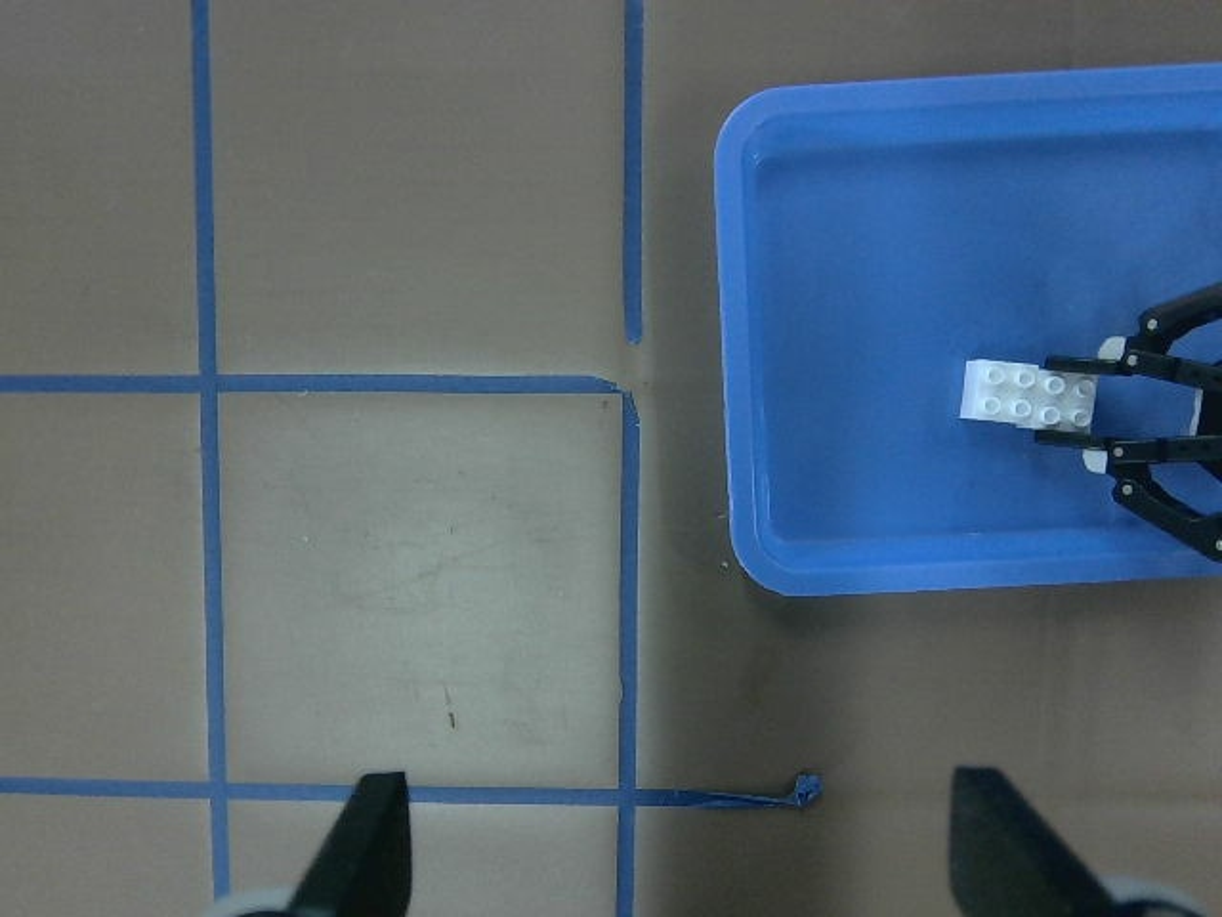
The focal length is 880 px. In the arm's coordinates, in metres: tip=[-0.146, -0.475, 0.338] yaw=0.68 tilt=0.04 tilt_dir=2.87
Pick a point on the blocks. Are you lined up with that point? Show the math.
Blocks: pixel (1032, 392)
Where the gripper would land: (654, 519)
Offset right in the image: about 0.203 m
Offset up in the image: about 0.070 m
Image right, in the arm's axes = (cos(yaw), sin(yaw)) = (cos(0.68), sin(0.68)) = (0.778, 0.629)
Image up, in the arm's axes = (-sin(yaw), cos(yaw)) = (-0.629, 0.778)
Move = offset right * image right + offset up * image up = 0.203 * (0.778, 0.629) + 0.070 * (-0.629, 0.778) = (0.114, 0.182) m
Goal = tip + move = (-0.146, -0.475) + (0.114, 0.182) = (-0.032, -0.293) m
Length of the move = sqrt(0.114^2 + 0.182^2) = 0.215 m
Lined up (within 0.02 m)? 0.215 >= 0.02, so no
